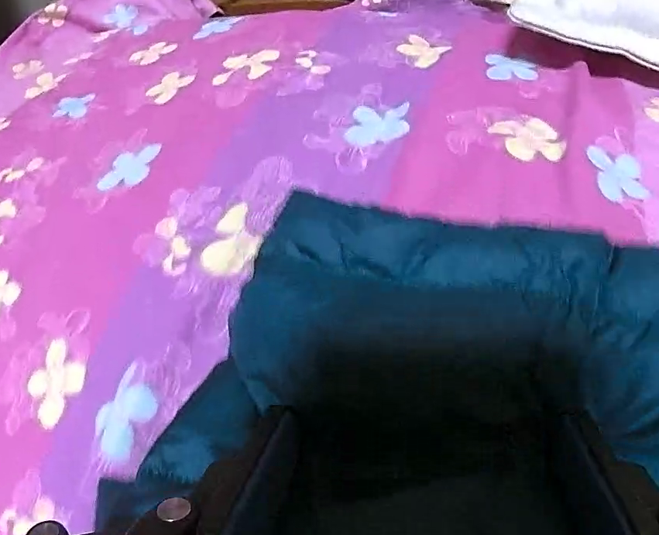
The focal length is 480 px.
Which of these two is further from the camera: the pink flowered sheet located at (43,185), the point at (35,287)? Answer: The pink flowered sheet located at (43,185).
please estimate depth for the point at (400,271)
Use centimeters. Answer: ~13.9 centimeters.
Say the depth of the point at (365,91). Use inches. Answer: ~10.5 inches.
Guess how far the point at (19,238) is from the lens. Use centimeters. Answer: ~25.3 centimeters.
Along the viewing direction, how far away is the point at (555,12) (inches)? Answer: ~9.6 inches.
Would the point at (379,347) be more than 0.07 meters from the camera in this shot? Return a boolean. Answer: True
